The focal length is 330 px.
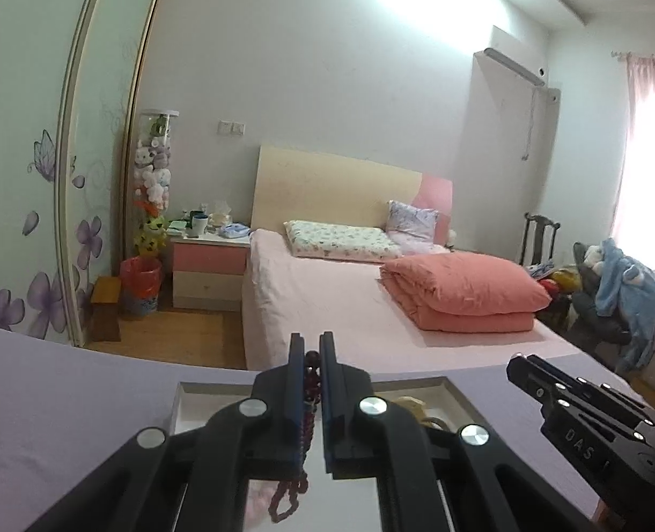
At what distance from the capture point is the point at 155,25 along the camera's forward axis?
1.521m

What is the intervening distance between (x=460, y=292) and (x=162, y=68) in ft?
7.011

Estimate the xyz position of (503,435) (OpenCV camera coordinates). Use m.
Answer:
(0.225, 0.214, 0.334)

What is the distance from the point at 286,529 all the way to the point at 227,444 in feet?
0.710

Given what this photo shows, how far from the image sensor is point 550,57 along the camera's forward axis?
2290 mm

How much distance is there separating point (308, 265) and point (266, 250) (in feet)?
0.899

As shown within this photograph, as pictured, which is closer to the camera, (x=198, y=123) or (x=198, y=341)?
(x=198, y=341)

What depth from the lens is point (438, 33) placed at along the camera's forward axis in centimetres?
200.9

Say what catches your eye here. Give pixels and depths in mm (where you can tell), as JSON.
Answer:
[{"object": "folded pink quilt", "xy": [463, 299], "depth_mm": 1197}, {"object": "dark red bead necklace", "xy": [291, 494]}, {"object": "grey tray", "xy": [184, 398], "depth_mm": 296}]

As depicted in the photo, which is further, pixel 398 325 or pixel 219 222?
pixel 219 222

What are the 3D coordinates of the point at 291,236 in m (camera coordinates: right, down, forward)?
(-0.209, -0.171, 1.910)

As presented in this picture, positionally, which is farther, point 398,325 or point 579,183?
point 579,183

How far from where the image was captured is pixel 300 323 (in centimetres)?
114.8

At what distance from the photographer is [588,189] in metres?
2.108

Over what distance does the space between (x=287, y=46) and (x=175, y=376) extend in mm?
2168

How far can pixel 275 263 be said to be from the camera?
1.644 metres

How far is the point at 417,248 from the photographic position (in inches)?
82.78

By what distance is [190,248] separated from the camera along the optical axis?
1.768 metres
